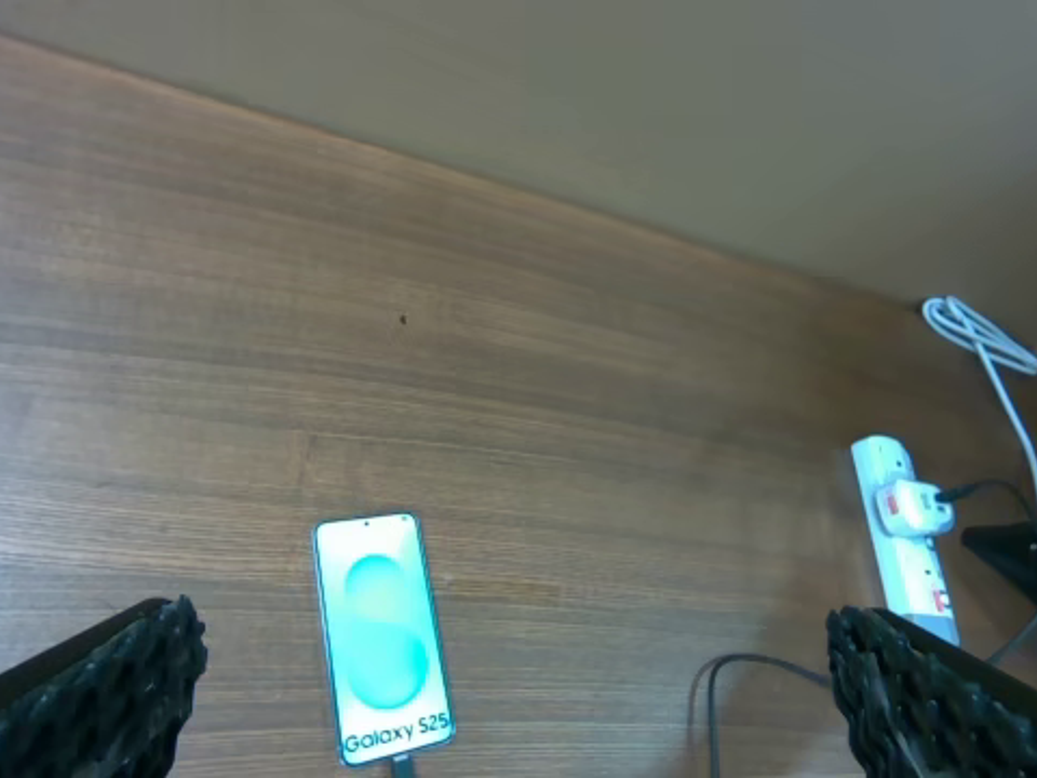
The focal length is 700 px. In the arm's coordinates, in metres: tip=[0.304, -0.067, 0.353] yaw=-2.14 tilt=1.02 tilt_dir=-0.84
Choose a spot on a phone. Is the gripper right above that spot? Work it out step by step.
Phone: pixel (387, 679)
Going straight down, the gripper lands at: (257, 741)
Error right in the picture ≈ 0.069 m
Error up in the picture ≈ 0.036 m
Picture right, in the arm's axes = (cos(yaw), sin(yaw)) = (cos(-2.14), sin(-2.14)) = (-0.539, -0.842)
Picture up, in the arm's axes = (-sin(yaw), cos(yaw)) = (0.842, -0.539)
Move = error right · picture right + error up · picture up = 0.069 · (-0.539, -0.842) + 0.036 · (0.842, -0.539) = (-0.007, -0.078) m
Target = tip + move = (0.304, -0.067) + (-0.007, -0.078) = (0.297, -0.145) m
Length of the move = √((-0.007)² + (-0.078)²) = 0.078 m
Lined up (within 0.02 m)? 0.078 ≥ 0.02, so no
